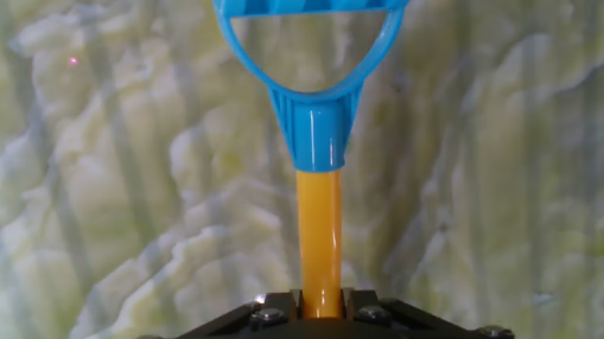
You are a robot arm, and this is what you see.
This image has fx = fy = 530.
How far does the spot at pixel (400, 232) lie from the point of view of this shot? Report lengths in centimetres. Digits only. 34
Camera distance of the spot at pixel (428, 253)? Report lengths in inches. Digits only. 14
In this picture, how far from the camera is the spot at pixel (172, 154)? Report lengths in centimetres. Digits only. 30
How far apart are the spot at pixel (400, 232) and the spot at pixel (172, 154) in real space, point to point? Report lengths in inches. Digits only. 6
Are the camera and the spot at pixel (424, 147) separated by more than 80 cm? No
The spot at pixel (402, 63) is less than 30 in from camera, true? Yes
